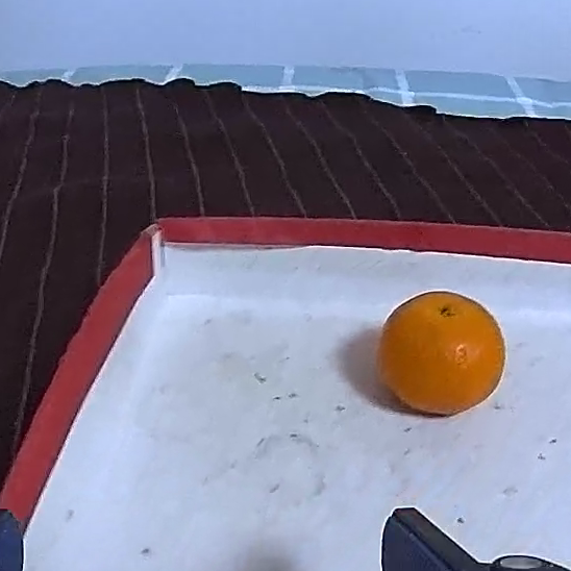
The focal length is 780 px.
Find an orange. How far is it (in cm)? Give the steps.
Location: (440, 341)
Opposite edges: (441, 292), (441, 414)
Size in the image = 414 − 292 = 122 px
Real size ≈ 4.0 cm
Depth = focal length × real size ÷ size in the image = 780 × 4.0 ÷ 122 = 25.6 cm
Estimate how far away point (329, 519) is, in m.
0.219
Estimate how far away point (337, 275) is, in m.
0.299
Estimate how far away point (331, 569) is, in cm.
20.5
